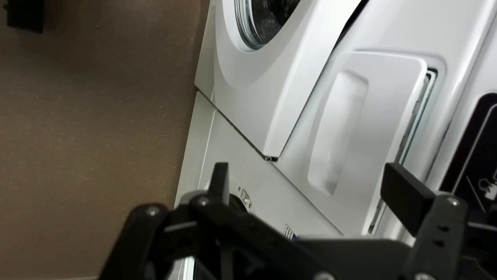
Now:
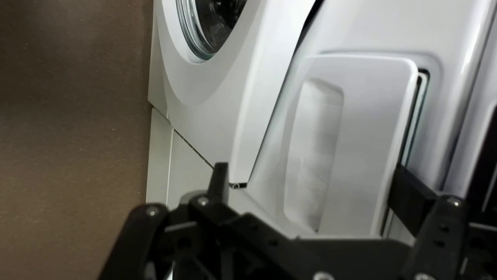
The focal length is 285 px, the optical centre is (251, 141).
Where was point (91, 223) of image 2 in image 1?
[130, 187]
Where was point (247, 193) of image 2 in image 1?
[276, 167]
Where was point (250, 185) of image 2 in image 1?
[280, 160]
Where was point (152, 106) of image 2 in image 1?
[197, 89]
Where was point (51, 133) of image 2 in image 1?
[109, 102]
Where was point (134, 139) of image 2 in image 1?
[177, 118]
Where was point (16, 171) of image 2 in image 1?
[77, 131]
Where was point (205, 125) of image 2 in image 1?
[248, 105]
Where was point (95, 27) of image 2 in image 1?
[157, 14]
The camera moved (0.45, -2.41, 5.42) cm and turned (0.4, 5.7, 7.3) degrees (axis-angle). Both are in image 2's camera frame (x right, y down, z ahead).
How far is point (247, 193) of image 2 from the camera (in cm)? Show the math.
Match in image 1: (276, 167)
Lens distortion: small
Without the rotation = (276, 167) rotated by (-0.4, -5.7, -7.3) degrees = (251, 167)
Shift in y = 167 - 193 = -26 px
Pixels from centre = 167 - 141 = 26 px
Depth = (focal length * move down - pixels from centre * move ahead) / shift = (285 * (-2.41) - 26 * 5.42) / (-26) = (-686.85 - 140.92) / (-26) = -827.77 / (-26) = 31.8 cm
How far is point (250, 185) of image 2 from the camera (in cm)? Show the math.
Match in image 1: (280, 160)
Lens distortion: small
Without the rotation = (280, 160) rotated by (-0.4, -5.7, -7.3) degrees = (254, 160)
Shift in y = 160 - 185 = -25 px
Pixels from centre = 160 - 141 = 19 px
Depth = (focal length * move down - pixels from centre * move ahead) / shift = (285 * (-2.41) - 19 * 5.42) / (-25) = (-686.85 - 102.98) / (-25) = -789.83 / (-25) = 31.6 cm
